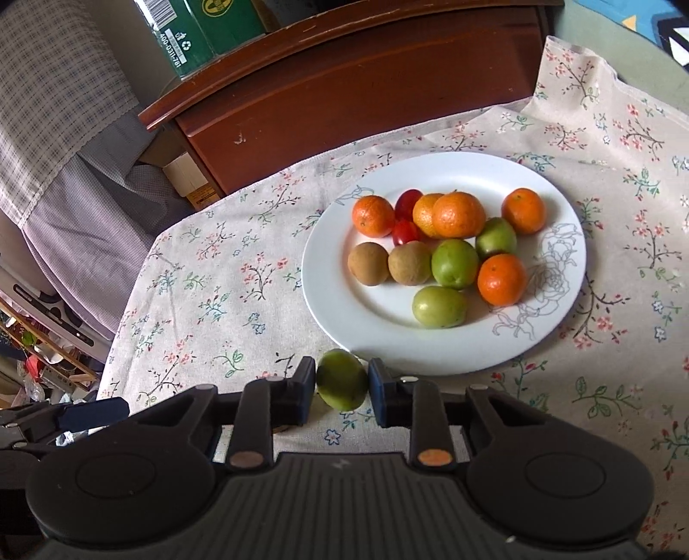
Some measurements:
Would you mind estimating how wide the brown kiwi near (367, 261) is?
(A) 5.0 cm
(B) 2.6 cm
(B)
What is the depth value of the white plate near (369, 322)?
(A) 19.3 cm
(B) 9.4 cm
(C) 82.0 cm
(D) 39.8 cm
(A)
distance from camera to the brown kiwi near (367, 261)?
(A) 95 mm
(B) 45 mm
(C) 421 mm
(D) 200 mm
(D)
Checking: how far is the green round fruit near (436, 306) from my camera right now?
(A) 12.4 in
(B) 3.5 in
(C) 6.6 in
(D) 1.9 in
(C)
